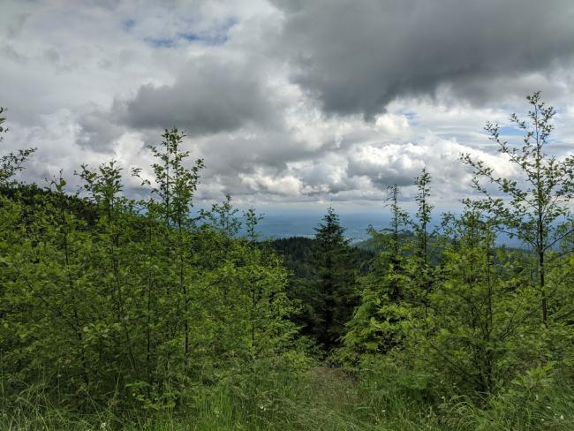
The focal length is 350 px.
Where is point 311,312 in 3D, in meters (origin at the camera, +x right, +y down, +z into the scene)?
(1.63, 6.50, 23.31)

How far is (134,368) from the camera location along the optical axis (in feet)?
16.0

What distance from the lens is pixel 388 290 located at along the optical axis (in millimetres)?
10852

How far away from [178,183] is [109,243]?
1.27 meters

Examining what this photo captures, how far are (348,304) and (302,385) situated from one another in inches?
820

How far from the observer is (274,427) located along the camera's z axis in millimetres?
4445

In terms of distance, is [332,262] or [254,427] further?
[332,262]

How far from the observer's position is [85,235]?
5.09 m

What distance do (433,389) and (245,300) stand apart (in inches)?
188

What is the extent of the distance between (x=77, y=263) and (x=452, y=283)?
211 inches

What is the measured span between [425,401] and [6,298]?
6.35 metres

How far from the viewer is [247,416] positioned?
14.9 feet

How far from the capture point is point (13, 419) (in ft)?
13.3

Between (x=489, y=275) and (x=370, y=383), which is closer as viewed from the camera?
(x=489, y=275)

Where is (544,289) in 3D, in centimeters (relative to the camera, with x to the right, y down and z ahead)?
(346, 99, 466)

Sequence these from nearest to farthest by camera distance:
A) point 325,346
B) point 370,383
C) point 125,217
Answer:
1. point 125,217
2. point 370,383
3. point 325,346

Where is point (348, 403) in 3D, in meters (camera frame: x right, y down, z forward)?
(0.95, 2.90, 5.35)

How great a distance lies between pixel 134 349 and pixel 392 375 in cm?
421

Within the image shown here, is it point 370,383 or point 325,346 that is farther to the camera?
point 325,346

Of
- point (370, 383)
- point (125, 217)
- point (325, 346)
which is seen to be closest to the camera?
point (125, 217)

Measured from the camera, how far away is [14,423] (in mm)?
4164

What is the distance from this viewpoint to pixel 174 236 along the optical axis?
512 centimetres

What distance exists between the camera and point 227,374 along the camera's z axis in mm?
5070
